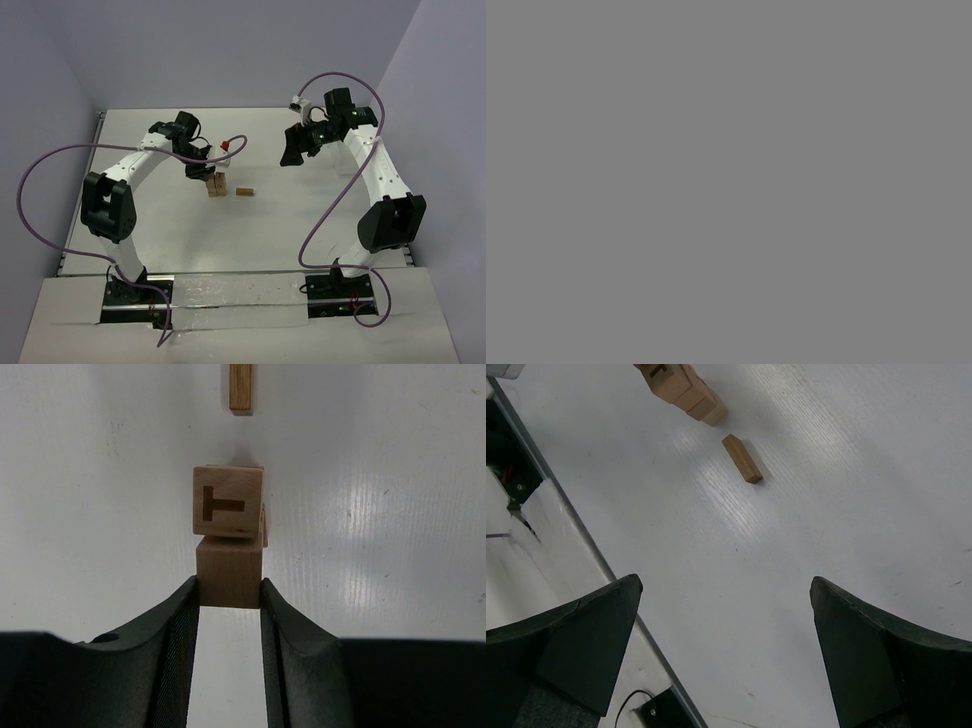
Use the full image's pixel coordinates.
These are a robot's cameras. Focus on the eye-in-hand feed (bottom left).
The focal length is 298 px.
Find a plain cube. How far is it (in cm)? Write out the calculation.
Location: (229, 573)
Edges: (196, 566), (261, 566)
Size in pixels = 261 - 196 = 65 px
Physical size ≈ 3.0 cm
Depth = focal length * physical size / size in pixels = 298 * 3.0 / 65 = 13.8 cm
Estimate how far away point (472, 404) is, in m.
0.213
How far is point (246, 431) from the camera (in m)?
0.231
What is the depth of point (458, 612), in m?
0.258
